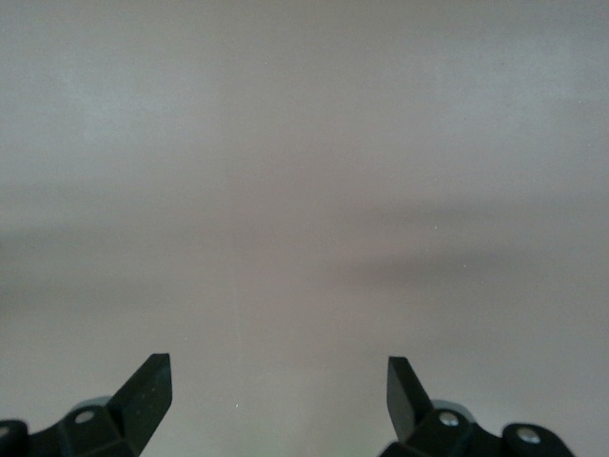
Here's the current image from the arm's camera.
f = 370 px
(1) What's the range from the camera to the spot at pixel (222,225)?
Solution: approx. 0.528 meters
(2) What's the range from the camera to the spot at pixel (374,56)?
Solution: approx. 0.486 meters
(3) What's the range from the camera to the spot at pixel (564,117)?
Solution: approx. 0.517 meters
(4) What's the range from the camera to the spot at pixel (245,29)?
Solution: approx. 0.470 meters
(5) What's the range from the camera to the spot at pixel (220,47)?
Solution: approx. 0.473 meters
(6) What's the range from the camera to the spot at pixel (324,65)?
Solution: approx. 0.485 meters
